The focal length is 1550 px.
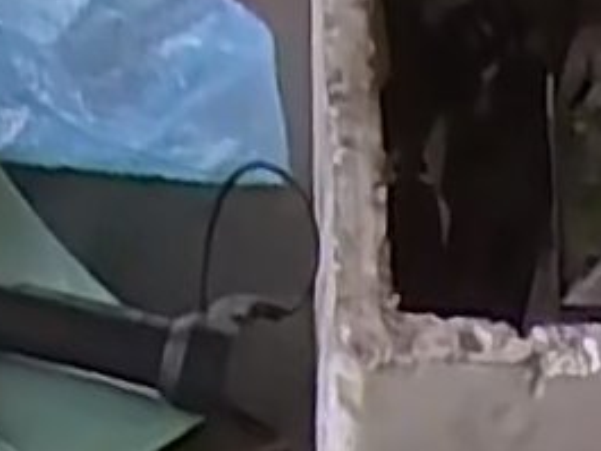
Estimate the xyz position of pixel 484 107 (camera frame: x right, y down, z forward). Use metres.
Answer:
(0.099, -0.064, 0.829)

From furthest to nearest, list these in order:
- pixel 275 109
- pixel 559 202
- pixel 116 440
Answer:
pixel 275 109
pixel 559 202
pixel 116 440

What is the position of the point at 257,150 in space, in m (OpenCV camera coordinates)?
(-0.023, -0.040, 0.834)

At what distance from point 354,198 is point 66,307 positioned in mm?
145

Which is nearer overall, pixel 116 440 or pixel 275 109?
pixel 116 440

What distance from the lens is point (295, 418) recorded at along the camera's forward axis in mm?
727

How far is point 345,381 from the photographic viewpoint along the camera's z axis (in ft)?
1.93

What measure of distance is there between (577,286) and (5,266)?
0.870ft

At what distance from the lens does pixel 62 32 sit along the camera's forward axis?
802 millimetres

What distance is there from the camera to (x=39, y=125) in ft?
2.63

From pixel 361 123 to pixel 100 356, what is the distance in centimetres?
15.6

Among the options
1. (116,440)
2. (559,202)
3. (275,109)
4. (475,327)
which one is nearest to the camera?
(475,327)

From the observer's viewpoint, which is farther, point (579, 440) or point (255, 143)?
point (255, 143)

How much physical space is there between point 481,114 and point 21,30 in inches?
9.67

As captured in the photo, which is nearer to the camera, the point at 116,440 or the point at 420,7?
the point at 116,440

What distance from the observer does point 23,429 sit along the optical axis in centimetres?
66.0

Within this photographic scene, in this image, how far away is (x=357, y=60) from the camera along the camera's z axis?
0.68 metres

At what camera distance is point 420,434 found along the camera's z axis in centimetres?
59.5

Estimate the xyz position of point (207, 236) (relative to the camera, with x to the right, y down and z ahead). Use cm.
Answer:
(-4.6, 0.6, 77.1)

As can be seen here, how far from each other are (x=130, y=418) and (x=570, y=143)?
0.829ft

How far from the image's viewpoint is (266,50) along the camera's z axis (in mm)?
823

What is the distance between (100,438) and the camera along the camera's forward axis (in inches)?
26.26

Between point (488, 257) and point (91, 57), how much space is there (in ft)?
0.74
